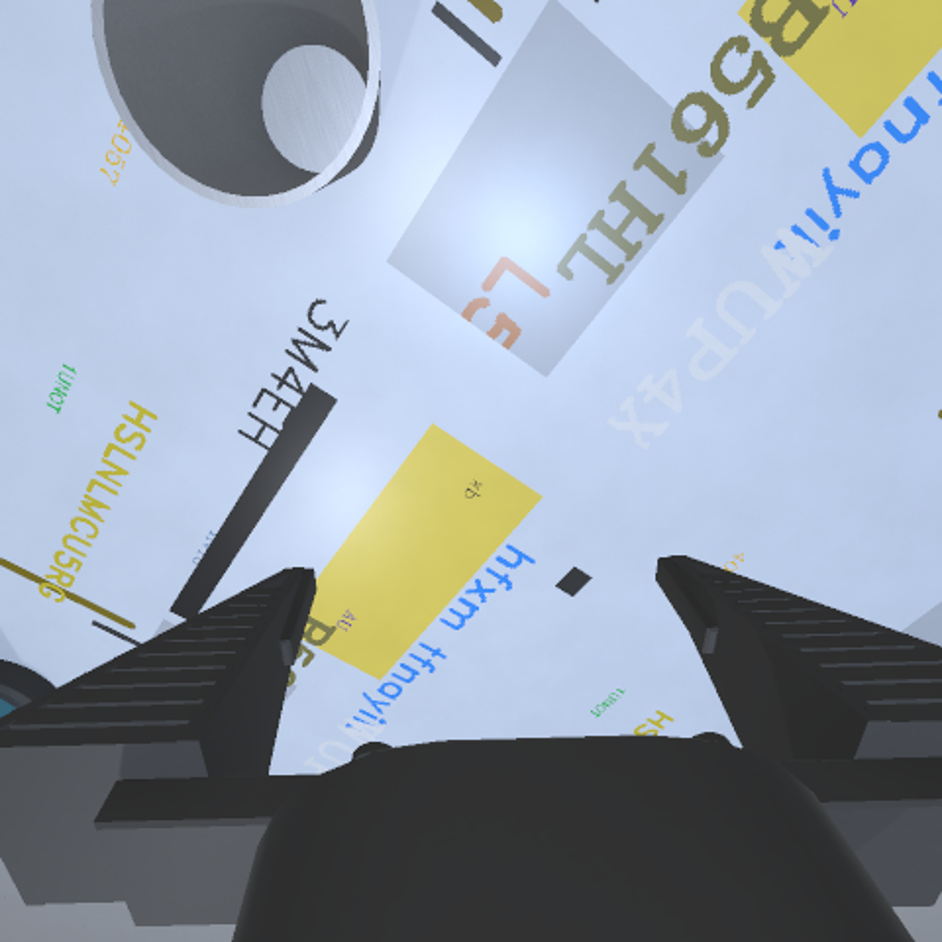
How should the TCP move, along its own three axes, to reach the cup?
82 millimetres to the left; 113 millimetres up; 157 millimetres forward
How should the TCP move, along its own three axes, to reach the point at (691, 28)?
93 millimetres to the right; 137 millimetres up; 174 millimetres forward
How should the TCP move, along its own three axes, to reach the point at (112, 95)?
94 millimetres to the left; 98 millimetres up; 76 millimetres forward
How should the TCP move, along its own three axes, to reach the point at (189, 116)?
87 millimetres to the left; 98 millimetres up; 109 millimetres forward
